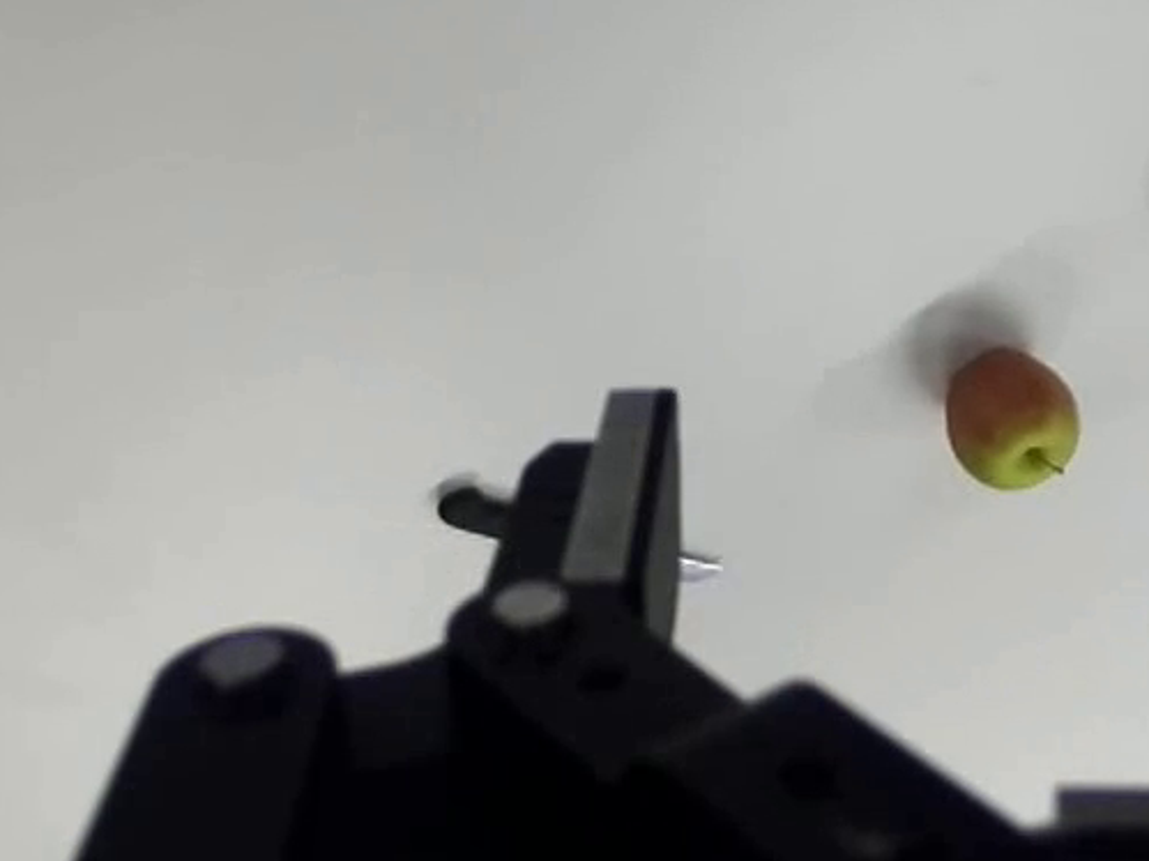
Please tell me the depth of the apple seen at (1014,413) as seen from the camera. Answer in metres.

~0.792 m.

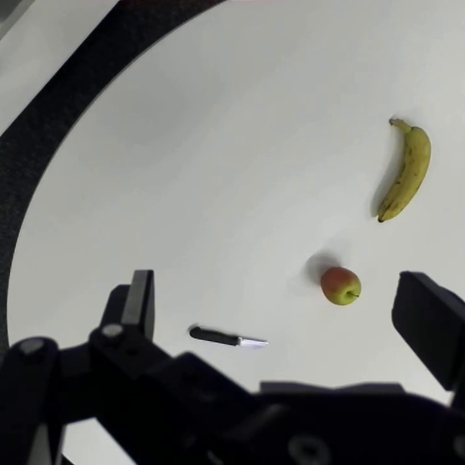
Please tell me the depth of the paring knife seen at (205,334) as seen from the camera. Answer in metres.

~0.831 m.

